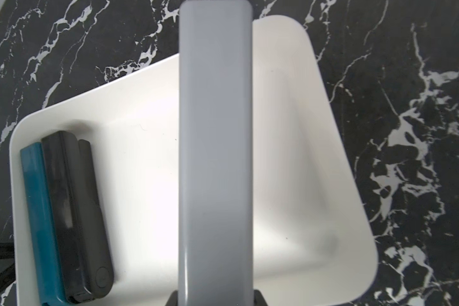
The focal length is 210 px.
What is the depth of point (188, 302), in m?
0.068
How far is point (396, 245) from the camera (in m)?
0.157
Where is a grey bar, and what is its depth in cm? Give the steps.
Location: (215, 95)
Opposite edges: (179, 183), (252, 183)
Size in the image = 252 - 179 = 73 px
True size: about 2.4 cm
Distance from the camera = focal length * true size / size in the image = 210 * 2.4 / 73 = 6.9 cm
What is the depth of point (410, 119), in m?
0.165
